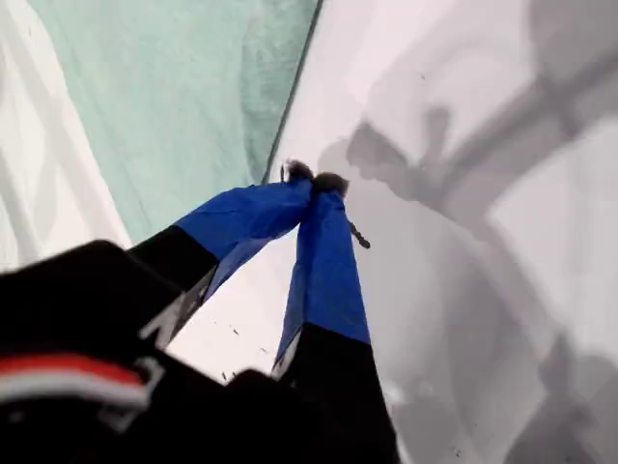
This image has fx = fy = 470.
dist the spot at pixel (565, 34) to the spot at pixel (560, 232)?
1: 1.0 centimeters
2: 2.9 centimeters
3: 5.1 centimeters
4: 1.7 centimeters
3
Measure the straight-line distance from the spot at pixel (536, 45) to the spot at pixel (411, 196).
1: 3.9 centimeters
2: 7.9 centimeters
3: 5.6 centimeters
3
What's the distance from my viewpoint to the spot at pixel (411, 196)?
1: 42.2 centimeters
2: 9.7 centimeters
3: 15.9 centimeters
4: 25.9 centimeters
3
